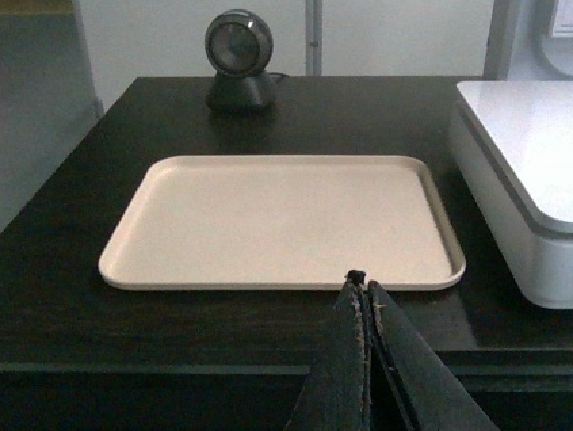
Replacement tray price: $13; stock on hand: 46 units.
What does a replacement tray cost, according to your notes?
A replacement tray costs $13.
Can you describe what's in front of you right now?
I see a dark tabletop with an empty, shallow beige tray lying on it. Behind the tray is a dark device with a round head on a stand, and a white, rounded box-like object sits on the right. The dark tips of a gripper reach in from the bottom of the view.
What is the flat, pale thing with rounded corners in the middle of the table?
It's a shallow beige tray.
Give me the range from the camera to the surface at (199, 164). Report lengths in mm. No need to be exact. Number only.
619
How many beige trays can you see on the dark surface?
Just one.
